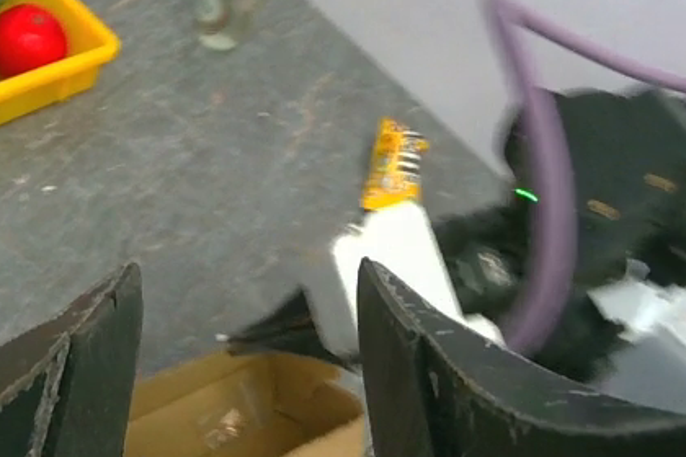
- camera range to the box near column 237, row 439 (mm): 483
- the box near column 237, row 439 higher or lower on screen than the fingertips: lower
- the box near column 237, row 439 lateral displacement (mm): left by 12
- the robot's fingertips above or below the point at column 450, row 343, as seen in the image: above
